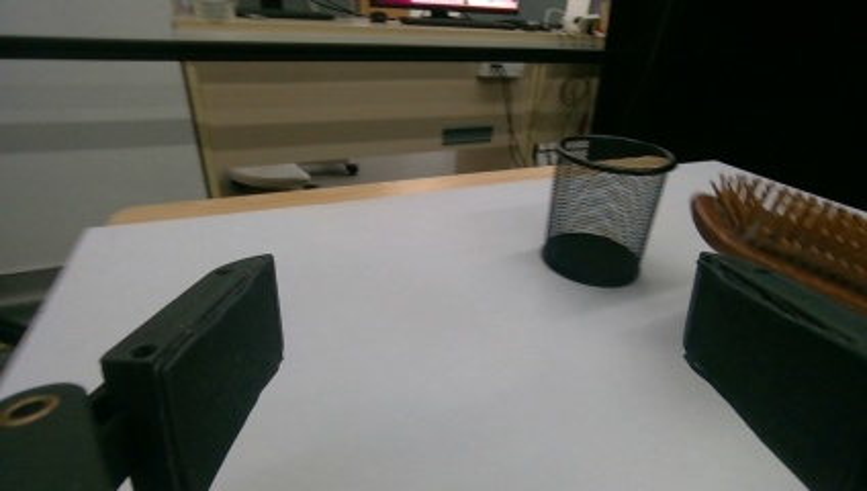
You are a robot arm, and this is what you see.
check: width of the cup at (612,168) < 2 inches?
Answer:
No.
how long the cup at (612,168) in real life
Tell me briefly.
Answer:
The estimate for the length of the cup at (612,168) is 4.8 inches.
